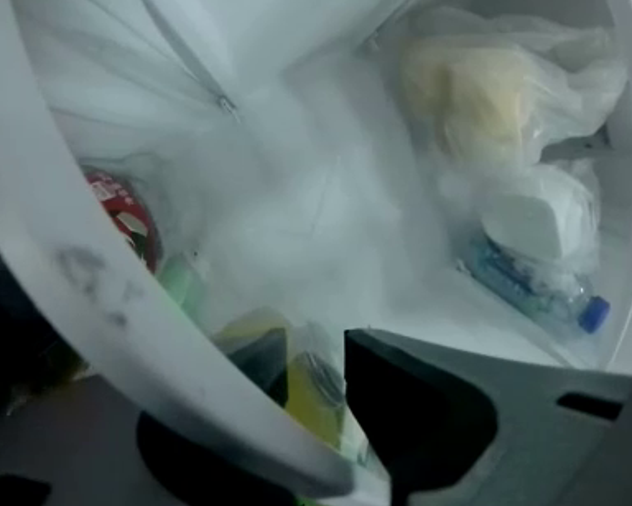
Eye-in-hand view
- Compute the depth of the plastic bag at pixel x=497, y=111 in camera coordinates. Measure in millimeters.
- It's about 159 millimeters away.
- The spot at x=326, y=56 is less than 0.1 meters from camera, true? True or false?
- False.
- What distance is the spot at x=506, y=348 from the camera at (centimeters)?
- Roughly 27.2 centimeters from the viewpoint.
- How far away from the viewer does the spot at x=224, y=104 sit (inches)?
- 9.2 inches.
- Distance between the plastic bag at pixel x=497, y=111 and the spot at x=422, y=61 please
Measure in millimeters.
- Best guess: 97 millimeters.
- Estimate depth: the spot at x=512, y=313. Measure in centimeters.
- Maybe 29.5 centimeters.
